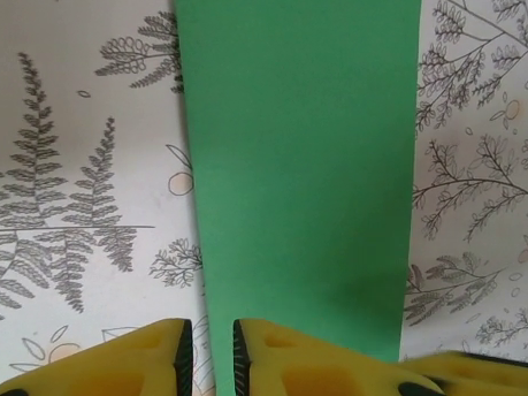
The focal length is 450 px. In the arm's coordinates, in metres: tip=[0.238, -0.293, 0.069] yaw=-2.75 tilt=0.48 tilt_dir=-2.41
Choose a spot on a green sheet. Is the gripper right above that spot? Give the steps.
Green sheet: at (299, 71)
Going straight down, the gripper lands at: (135, 237)
Gap right in the picture ≈ 0.059 m
Gap up in the picture ≈ 0.048 m
Picture right, in the arm's axes = (cos(yaw), sin(yaw)) = (cos(-2.75), sin(-2.75)) = (-0.924, -0.382)
Picture up, in the arm's axes = (-sin(yaw), cos(yaw)) = (0.382, -0.924)
Move = gap right × picture right + gap up × picture up = 0.059 × (-0.924, -0.382) + 0.048 × (0.382, -0.924) = (-0.036, -0.067) m
Target = tip + move = (0.238, -0.293) + (-0.036, -0.067) = (0.202, -0.360) m
Length of the move = √((-0.036)² + (-0.067)²) = 0.076 m
Lined up (within 0.02 m)? 0.076 ≥ 0.02, so no
